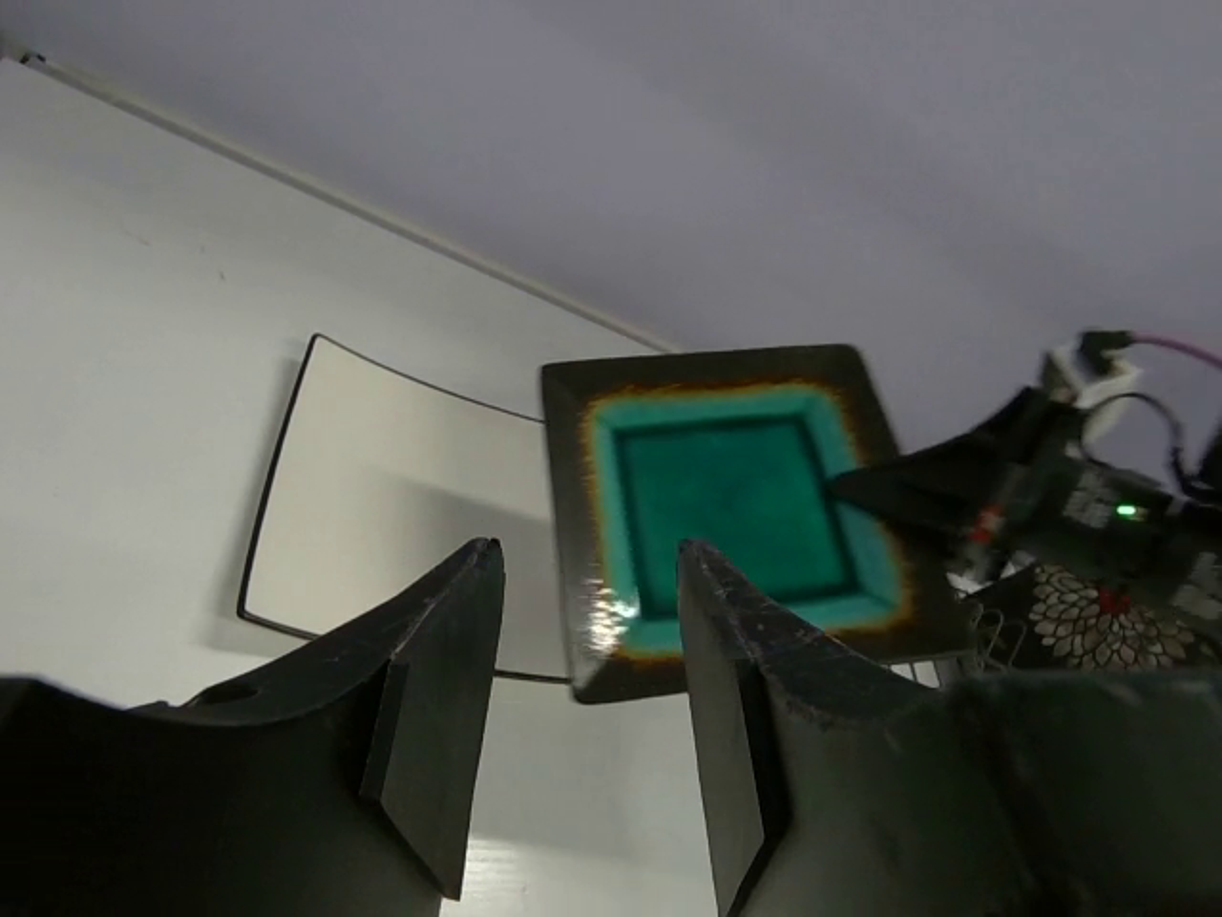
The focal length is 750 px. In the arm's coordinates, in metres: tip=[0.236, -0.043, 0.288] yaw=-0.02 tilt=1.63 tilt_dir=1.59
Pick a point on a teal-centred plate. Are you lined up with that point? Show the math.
Teal-centred plate: pixel (732, 469)
Spot straight below the gripper: (279, 877)
Gap right in the picture ~ 0.162 m
Gap up in the picture ~ 0.205 m
Picture right, in the arm's axes = (cos(yaw), sin(yaw)) = (cos(-0.02), sin(-0.02)) = (1.000, -0.020)
Picture up, in the arm's axes = (-sin(yaw), cos(yaw)) = (0.020, 1.000)
Move = gap right * picture right + gap up * picture up = 0.162 * (1.000, -0.020) + 0.205 * (0.020, 1.000) = (0.166, 0.202) m
New position = tip + move = (0.236, -0.043) + (0.166, 0.202) = (0.402, 0.159) m
Distance to move = sqrt(0.166**2 + 0.202**2) = 0.261 m
Lined up (within 0.02 m)? 0.261 >= 0.02, so no
